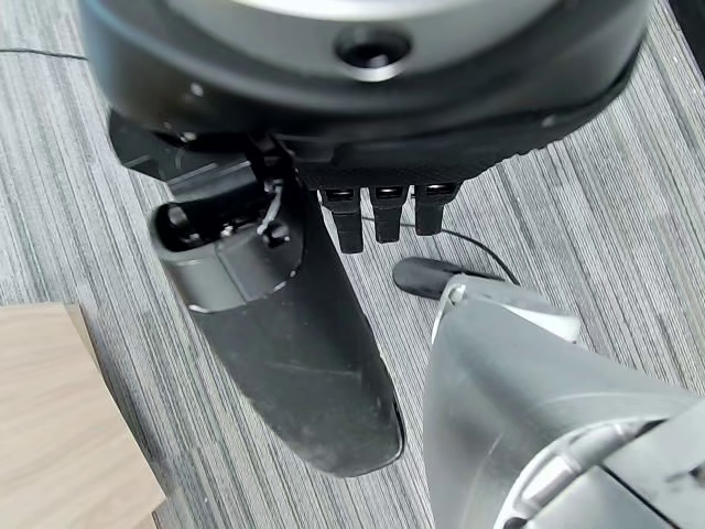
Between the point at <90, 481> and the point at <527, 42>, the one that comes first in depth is the point at <527, 42>.
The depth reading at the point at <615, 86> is 4.8 cm.
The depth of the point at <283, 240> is 6.4 cm.
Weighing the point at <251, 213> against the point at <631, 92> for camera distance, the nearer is the point at <251, 213>.
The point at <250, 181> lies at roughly 6.0 cm from the camera.
